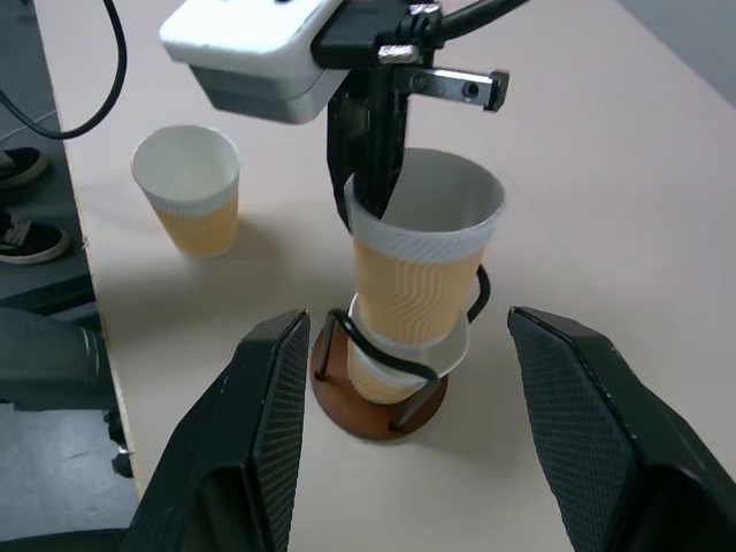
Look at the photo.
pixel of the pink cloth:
not in this picture
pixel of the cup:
(x=421, y=265)
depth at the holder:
12.7 inches
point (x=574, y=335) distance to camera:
3.1 inches
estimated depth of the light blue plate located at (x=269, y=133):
light blue plate not found
